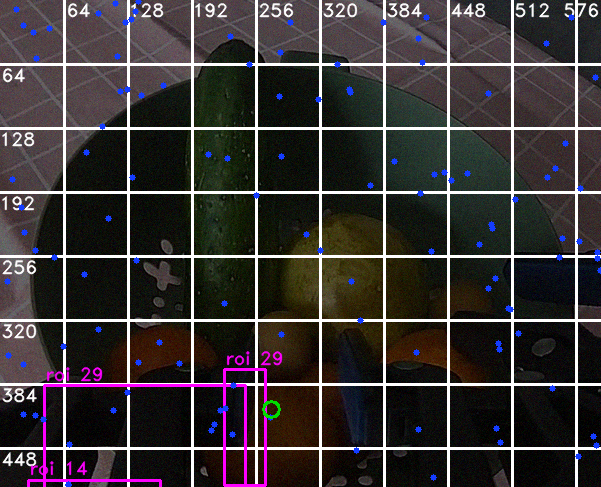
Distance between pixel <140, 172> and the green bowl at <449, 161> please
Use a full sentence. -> Measured point to point, pixel <140, 172> and the green bowl at <449, 161> are 13.9 cm apart.
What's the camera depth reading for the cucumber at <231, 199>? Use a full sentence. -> The estimated depth of the cucumber at <231, 199> from the camera is 20.6 cm.
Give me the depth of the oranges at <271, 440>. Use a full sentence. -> The oranges at <271, 440> lies at roughly 16.0 cm from the camera.
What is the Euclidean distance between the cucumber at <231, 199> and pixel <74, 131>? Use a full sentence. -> A straight line from the cucumber at <231, 199> to pixel <74, 131> would be 16.8 cm long.
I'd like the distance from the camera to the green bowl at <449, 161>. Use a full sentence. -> In this image, the depth of the green bowl at <449, 161> is roughly 24.5 cm.
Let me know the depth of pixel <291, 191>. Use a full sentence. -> The depth of pixel <291, 191> is 28.3 cm.
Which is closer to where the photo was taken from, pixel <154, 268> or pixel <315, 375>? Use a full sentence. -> Between pixel <315, 375> and pixel <154, 268>, the nearer to the camera turns out to be pixel <315, 375>.
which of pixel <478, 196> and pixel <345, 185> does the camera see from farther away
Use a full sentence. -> Ranking pixel <478, 196> and pixel <345, 185> by depth, the farther comes out as pixel <345, 185>.
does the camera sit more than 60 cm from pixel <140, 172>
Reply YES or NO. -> NO
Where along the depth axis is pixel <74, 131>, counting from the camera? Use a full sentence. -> The camera sees pixel <74, 131> at a depth of 31.8 cm.
